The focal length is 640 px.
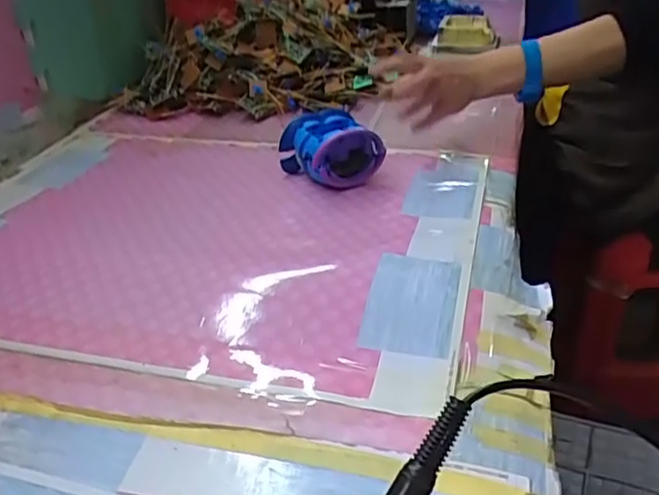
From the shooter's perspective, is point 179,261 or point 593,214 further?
point 593,214

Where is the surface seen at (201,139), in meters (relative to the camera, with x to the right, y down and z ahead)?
(-0.168, -0.141, 0.832)

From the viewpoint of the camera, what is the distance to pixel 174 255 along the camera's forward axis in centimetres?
57.2

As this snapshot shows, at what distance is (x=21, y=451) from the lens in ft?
1.369

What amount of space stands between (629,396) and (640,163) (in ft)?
1.446

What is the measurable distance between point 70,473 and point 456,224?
1.262 feet

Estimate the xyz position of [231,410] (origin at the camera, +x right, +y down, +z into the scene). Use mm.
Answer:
(-67, 112, 438)

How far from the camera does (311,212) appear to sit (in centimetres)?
63.7

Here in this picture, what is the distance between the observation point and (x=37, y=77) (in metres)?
0.803

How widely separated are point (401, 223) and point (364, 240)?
50 mm

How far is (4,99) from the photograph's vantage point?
2.456 ft

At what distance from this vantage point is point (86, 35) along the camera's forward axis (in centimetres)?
85.2

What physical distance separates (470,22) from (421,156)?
0.461 m

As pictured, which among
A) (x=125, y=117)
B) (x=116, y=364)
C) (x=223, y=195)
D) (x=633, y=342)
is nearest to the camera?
(x=116, y=364)

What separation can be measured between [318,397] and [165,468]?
11.2cm

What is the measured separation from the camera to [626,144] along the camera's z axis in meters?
0.961

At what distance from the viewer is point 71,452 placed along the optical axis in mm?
415

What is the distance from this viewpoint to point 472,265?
540 millimetres

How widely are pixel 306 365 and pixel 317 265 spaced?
0.100m

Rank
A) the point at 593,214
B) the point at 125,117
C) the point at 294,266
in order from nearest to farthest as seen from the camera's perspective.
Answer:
the point at 294,266 → the point at 125,117 → the point at 593,214

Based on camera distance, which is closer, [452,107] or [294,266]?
[294,266]

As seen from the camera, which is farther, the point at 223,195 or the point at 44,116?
the point at 44,116

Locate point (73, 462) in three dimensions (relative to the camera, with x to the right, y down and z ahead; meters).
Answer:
(-0.164, 0.138, 0.408)
